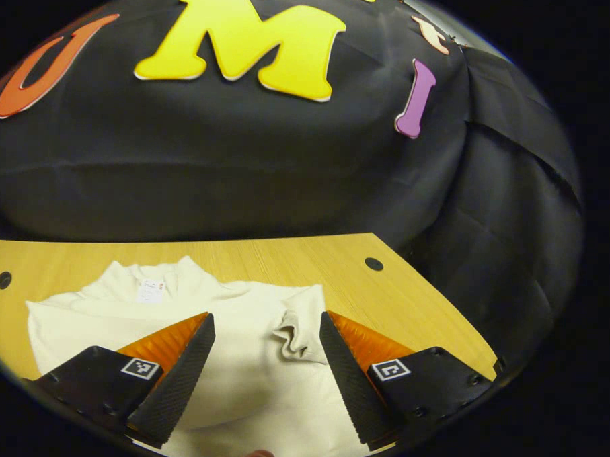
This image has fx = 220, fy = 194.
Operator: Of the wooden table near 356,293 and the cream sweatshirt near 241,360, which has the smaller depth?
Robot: That would be the cream sweatshirt.
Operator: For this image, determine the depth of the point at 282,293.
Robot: Roughly 12.7 in from the viewpoint.
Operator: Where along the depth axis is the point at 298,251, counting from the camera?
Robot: 17.8 in or so.
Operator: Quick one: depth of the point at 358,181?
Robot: About 19.2 in.
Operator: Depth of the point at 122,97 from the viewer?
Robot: I'd say 6.6 in.
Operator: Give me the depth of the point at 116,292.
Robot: Around 7.6 in.
